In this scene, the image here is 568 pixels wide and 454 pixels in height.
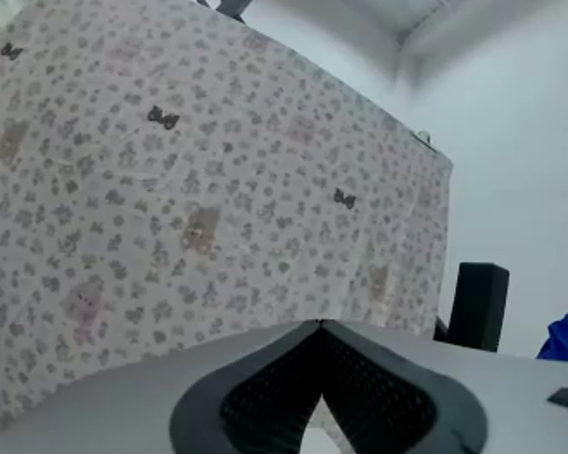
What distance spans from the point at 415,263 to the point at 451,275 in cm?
174.0

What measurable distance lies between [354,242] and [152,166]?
62.2 cm

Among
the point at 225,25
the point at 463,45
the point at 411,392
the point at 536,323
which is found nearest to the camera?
the point at 411,392

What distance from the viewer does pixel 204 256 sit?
0.646m

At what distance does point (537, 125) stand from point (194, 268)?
9.751 ft

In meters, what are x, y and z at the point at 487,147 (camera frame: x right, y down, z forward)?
(2.128, -0.786, 2.135)

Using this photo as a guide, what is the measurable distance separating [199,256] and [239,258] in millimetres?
98

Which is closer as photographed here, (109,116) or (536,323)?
(109,116)

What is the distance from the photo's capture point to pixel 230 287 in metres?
0.665

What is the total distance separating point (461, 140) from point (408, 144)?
221.8 cm

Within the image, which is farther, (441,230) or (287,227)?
(441,230)

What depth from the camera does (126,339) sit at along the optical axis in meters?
0.571

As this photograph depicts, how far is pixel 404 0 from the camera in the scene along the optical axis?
3.027 metres

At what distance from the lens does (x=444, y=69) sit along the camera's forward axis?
2.918 meters

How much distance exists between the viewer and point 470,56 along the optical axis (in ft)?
8.208

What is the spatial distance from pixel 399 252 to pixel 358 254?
0.660 ft

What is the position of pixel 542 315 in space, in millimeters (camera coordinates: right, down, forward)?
(1895, 769, 1385)

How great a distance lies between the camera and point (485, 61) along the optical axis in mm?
2263

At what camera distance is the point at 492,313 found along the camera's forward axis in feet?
2.609

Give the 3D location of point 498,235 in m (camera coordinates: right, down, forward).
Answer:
(1.901, 0.145, 1.885)

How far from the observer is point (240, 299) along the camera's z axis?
2.210 ft

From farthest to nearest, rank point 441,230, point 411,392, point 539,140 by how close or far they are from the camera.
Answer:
point 539,140 > point 441,230 > point 411,392

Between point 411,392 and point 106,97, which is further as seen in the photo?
point 106,97
